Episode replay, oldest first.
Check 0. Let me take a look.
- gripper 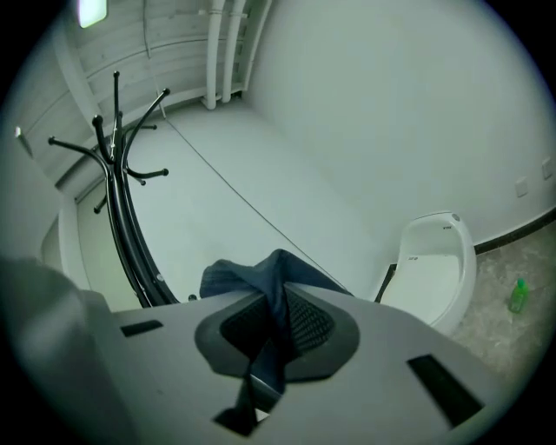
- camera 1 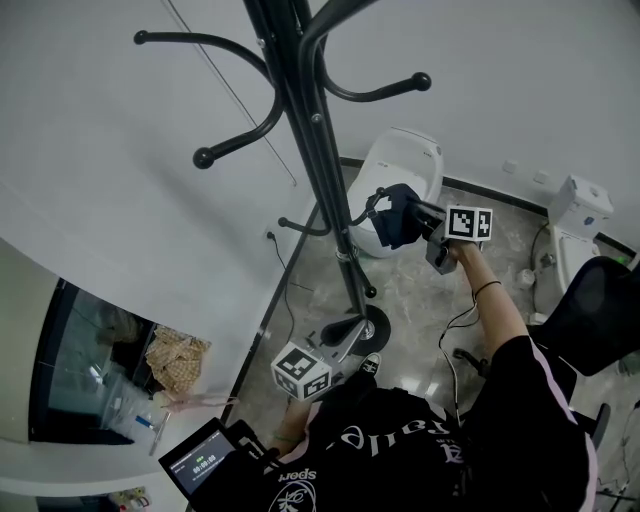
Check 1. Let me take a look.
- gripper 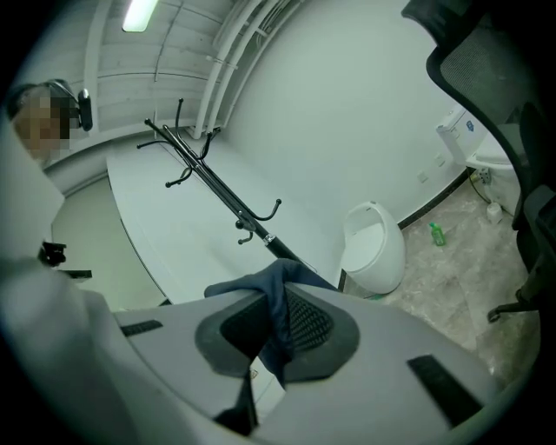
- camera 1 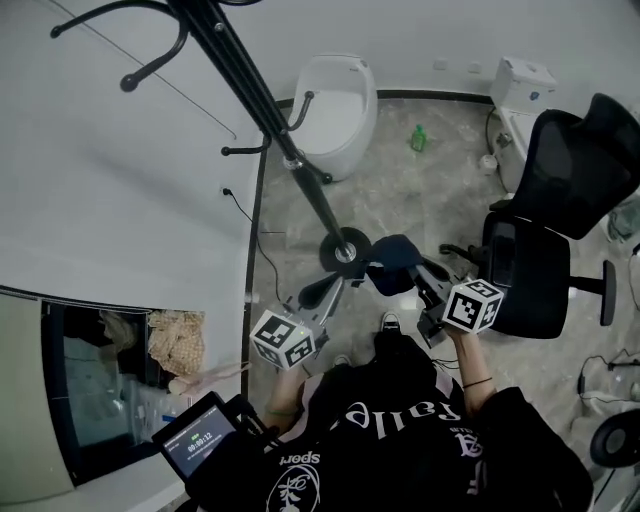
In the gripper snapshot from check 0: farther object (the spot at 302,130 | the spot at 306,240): spot at 302,130
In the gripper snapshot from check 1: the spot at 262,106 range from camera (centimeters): 125.5
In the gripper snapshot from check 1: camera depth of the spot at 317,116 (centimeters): 107.6
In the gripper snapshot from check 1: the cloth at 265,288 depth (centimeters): 9.6
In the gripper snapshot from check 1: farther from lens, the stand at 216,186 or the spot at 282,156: spot at 282,156
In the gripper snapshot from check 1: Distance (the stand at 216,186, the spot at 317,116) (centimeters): 125.6
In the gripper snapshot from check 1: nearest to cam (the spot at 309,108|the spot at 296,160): spot at 309,108
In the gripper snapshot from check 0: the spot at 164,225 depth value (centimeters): 65.4
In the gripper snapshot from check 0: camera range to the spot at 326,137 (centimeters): 93.8
